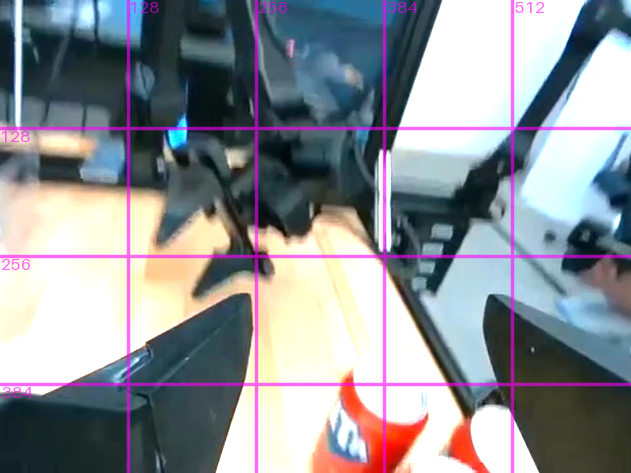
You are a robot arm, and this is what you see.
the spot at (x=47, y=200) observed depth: 58.8 centimetres
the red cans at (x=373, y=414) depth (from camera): 27.7 centimetres
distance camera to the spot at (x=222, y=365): 8.6 centimetres
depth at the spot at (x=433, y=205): 81.0 centimetres
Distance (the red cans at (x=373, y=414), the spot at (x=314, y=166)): 25.6 centimetres
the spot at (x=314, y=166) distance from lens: 44.5 centimetres
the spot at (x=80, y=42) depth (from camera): 86.9 centimetres
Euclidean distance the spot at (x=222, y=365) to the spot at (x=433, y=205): 76.8 centimetres
